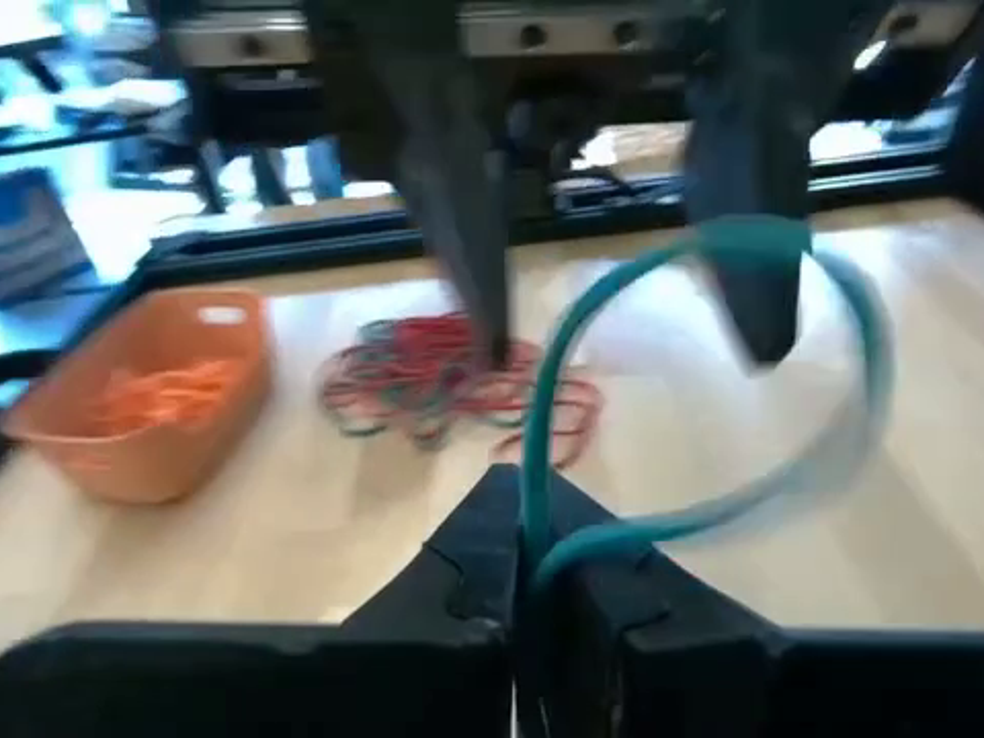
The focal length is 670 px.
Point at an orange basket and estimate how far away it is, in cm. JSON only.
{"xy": [193, 326], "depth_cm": 47.1}
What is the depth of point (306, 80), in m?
0.15
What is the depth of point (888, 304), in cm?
43.6
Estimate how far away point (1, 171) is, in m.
2.50
